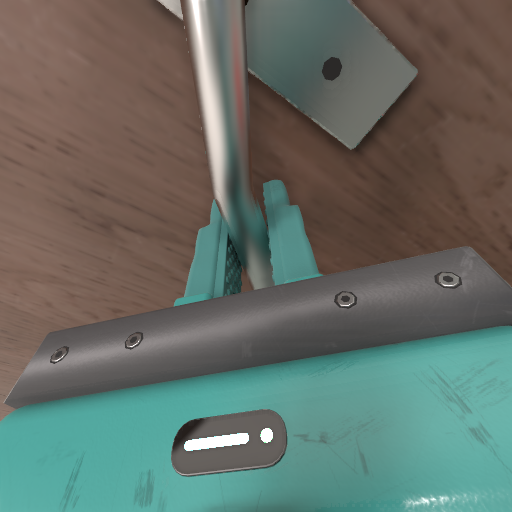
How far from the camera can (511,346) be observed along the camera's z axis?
44 mm

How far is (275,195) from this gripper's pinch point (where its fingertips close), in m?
0.03

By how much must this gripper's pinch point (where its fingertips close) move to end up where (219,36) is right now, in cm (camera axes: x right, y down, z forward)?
(-0.7, -2.4, -8.4)

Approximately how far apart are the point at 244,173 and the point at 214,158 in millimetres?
11

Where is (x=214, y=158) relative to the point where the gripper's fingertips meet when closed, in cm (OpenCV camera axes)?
(-1.1, -0.2, -6.4)

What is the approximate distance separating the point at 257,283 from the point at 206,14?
94mm

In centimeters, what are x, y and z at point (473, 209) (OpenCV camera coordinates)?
(13.9, -3.0, 17.6)

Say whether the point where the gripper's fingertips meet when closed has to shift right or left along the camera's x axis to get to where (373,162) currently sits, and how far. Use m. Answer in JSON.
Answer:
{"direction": "right", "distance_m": 0.068}

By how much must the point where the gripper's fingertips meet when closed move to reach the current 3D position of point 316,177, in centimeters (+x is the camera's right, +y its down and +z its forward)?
(3.7, -1.6, 0.9)

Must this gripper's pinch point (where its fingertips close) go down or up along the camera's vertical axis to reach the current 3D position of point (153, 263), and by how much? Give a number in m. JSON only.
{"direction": "down", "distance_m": 0.034}

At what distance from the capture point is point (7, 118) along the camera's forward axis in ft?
0.44

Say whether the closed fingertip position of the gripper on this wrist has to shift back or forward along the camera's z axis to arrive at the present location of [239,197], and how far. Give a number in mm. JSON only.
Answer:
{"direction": "back", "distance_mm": 56}

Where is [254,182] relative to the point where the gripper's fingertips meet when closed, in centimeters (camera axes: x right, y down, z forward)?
(0.1, -1.4, 1.0)

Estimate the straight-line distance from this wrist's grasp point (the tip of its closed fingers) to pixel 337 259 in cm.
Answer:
8.5

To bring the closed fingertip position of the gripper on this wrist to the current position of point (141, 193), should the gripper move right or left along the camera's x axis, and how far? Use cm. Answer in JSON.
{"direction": "left", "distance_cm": 6.5}

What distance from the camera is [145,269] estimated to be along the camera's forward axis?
201 millimetres

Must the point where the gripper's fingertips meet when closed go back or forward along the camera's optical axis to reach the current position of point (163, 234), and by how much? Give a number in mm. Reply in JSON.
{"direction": "forward", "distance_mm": 31}

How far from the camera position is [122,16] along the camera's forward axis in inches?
4.41

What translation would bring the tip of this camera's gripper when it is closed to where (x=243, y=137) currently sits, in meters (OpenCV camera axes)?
(-0.002, -0.007, -0.067)
